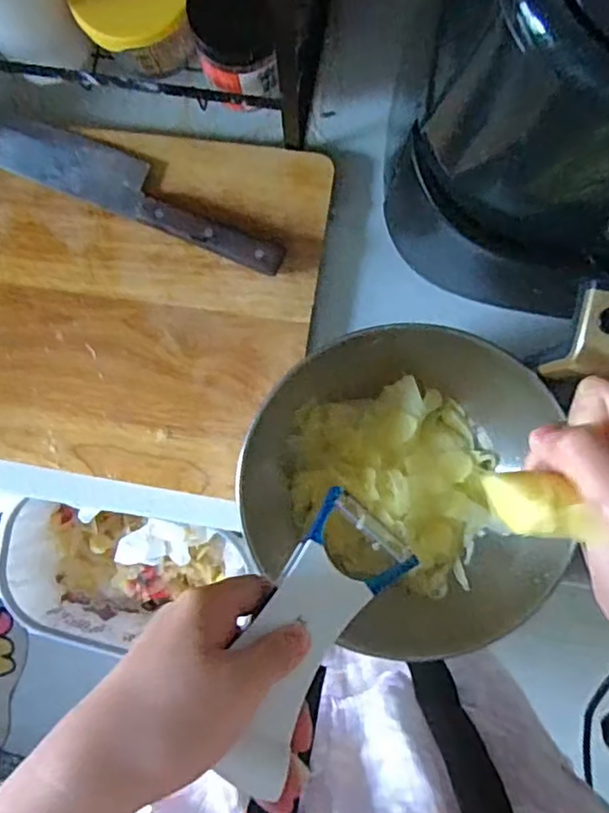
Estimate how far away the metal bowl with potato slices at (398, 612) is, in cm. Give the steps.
Edges: (248, 545), (574, 545)
Actual size ≈ 25.3 cm
Size in the image = 574 - 248 = 326 px
Focal length ≈ 630 px
Distance = focal length × actual size / size in the image = 630 × 25.3 / 326 = 48.9 cm
